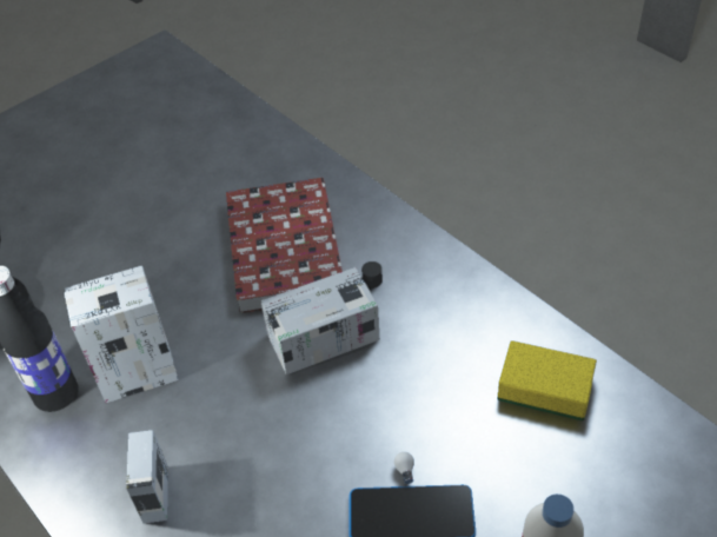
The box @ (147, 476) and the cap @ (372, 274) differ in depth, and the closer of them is the box.
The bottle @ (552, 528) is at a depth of 0.94 m.
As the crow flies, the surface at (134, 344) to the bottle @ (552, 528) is 0.54 m.
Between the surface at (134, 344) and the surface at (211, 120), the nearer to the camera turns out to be the surface at (134, 344).
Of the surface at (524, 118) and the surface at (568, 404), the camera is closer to the surface at (568, 404).
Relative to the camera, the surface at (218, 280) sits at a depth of 1.35 m.
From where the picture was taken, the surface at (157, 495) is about 1.07 m away.
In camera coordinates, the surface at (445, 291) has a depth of 1.32 m.
